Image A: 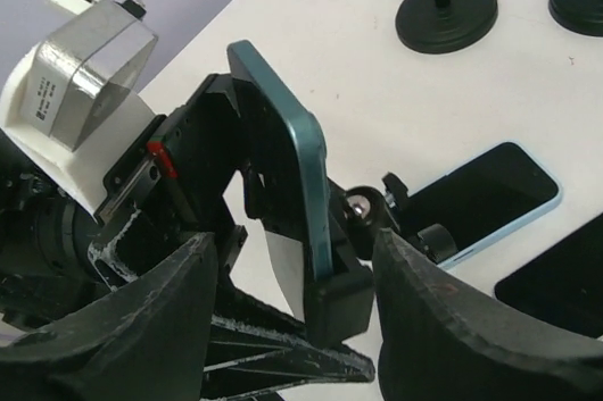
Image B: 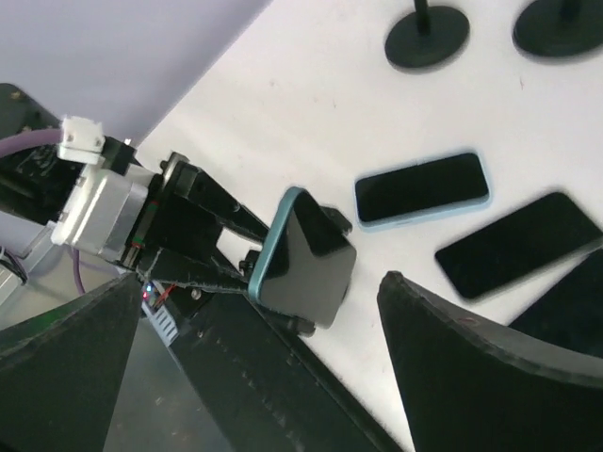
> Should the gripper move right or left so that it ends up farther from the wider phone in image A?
left
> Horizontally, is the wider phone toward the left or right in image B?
right
